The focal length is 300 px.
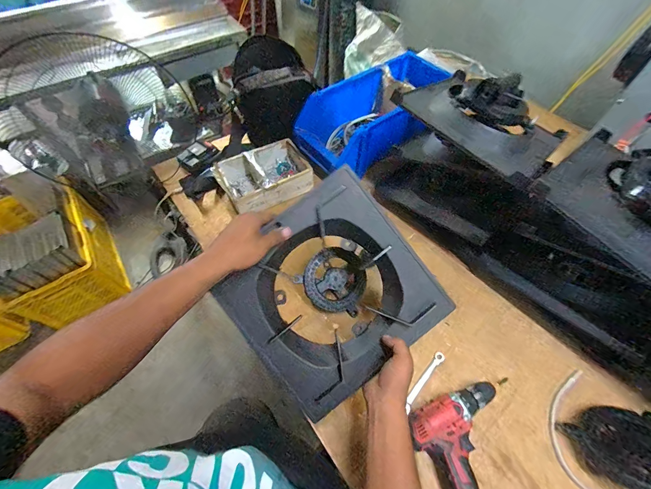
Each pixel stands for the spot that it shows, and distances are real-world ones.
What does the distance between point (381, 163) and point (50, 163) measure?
1744 mm

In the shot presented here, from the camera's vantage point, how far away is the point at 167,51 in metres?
1.491

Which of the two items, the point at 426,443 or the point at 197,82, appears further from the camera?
the point at 197,82

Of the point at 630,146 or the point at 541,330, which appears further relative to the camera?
the point at 630,146

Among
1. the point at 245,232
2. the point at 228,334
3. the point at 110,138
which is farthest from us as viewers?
the point at 110,138

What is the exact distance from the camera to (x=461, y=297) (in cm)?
64.5

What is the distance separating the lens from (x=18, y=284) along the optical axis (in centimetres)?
118.4

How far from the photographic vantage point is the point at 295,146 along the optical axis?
859mm

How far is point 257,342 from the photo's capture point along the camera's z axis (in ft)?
1.610

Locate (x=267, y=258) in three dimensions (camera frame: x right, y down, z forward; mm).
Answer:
(-91, 21, 465)

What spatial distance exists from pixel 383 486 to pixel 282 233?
0.355 metres

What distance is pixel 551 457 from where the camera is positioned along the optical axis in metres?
0.514

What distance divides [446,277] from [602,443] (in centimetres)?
36.5

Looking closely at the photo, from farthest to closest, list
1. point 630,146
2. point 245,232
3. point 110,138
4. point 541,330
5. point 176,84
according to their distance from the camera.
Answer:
point 110,138
point 176,84
point 630,146
point 541,330
point 245,232

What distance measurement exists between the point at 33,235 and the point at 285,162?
3.740 feet

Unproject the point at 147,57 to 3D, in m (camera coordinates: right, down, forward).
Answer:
(-0.864, -0.904, 1.455)

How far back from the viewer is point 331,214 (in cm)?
48.2

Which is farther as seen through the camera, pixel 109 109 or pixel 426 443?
pixel 109 109

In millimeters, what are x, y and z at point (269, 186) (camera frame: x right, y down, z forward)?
(-141, -145, 754)

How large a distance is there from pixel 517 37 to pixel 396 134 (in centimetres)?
77.6

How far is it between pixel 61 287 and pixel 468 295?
159.3cm

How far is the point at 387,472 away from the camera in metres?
0.376

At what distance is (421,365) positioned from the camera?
0.600 meters
